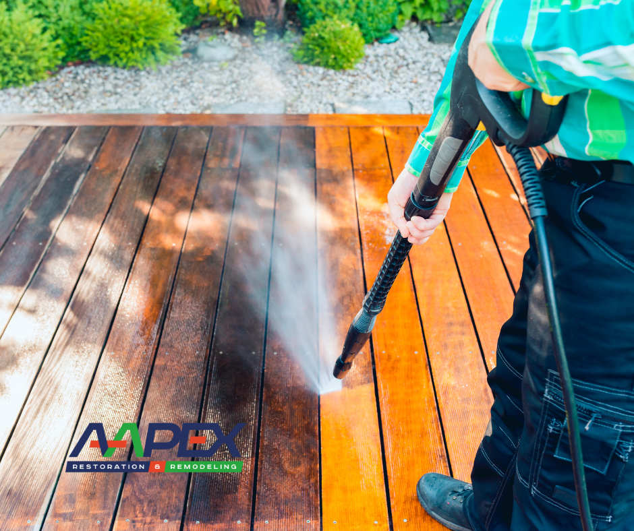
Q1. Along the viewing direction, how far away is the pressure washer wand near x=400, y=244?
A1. 1.47 m.

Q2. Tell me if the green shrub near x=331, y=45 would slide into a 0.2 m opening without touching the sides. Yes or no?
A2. No.

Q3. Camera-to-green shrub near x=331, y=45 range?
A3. 3.66 m.

